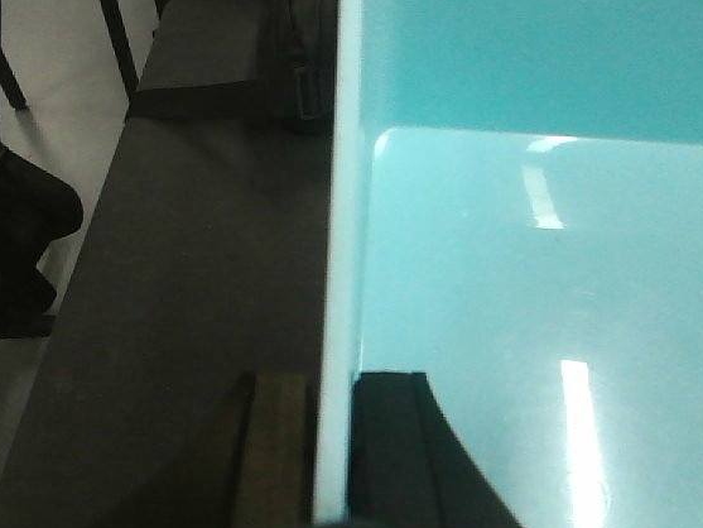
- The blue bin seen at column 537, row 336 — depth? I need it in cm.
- The blue bin seen at column 537, row 336 sits about 19.6 cm away.
